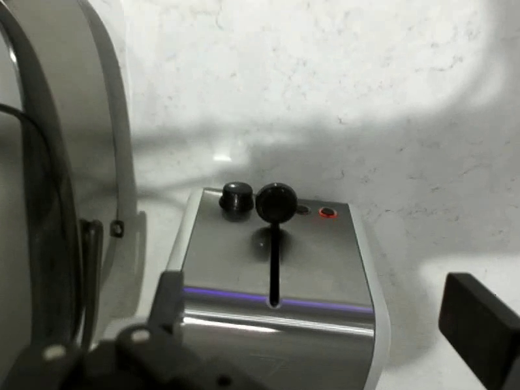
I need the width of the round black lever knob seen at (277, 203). about 1.2 in
